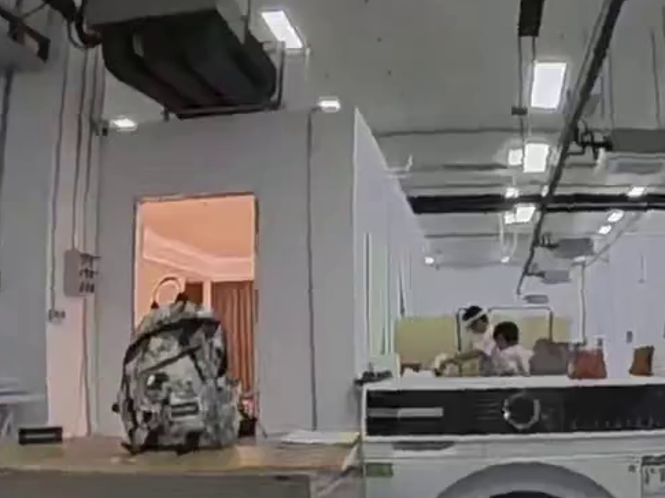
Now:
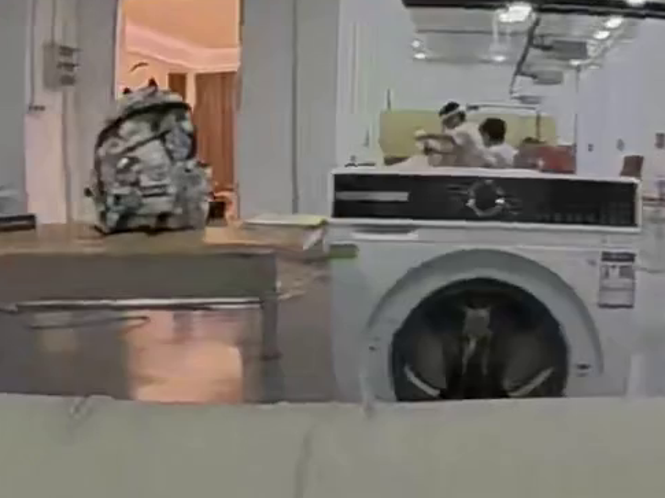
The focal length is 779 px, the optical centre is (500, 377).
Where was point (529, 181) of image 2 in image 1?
[564, 389]
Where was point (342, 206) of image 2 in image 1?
[375, 423]
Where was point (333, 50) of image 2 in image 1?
[347, 257]
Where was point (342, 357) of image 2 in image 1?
out of view
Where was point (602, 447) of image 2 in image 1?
out of view
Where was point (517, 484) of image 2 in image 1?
out of view
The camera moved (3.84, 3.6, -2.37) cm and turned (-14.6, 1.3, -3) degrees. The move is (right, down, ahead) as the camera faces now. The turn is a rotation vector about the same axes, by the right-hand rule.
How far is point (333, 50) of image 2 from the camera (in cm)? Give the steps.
Match in image 1: (347, 257)
Lens distortion: too large to triangulate
Depth ~ 585.9 cm
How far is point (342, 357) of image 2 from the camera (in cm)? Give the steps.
Match in image 1: out of view, so can't triangulate
Depth ~ 147.1 cm
